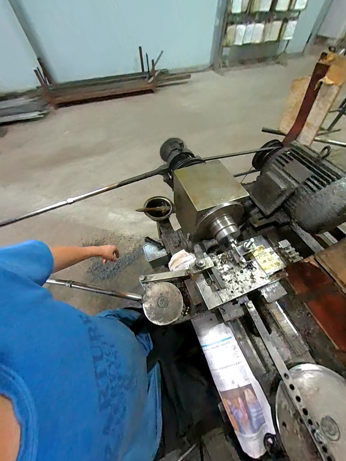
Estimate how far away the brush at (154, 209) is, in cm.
73.3
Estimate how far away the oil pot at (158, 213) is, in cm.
74.8
